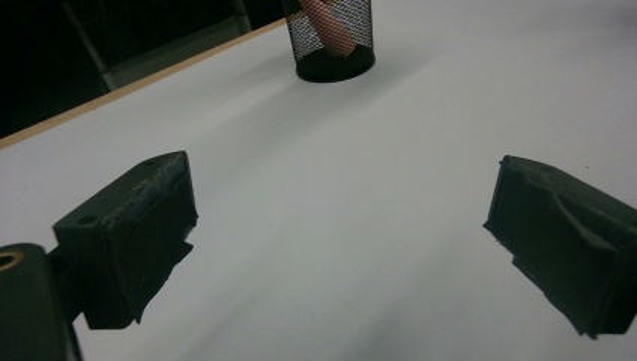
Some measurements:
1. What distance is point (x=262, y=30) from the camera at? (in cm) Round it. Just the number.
53
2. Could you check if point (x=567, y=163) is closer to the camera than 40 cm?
yes
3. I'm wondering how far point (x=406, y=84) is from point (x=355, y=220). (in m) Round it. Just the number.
0.16
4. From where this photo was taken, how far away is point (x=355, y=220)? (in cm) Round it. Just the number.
18
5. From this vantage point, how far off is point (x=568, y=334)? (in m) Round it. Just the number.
0.12
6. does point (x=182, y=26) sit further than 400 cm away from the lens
no
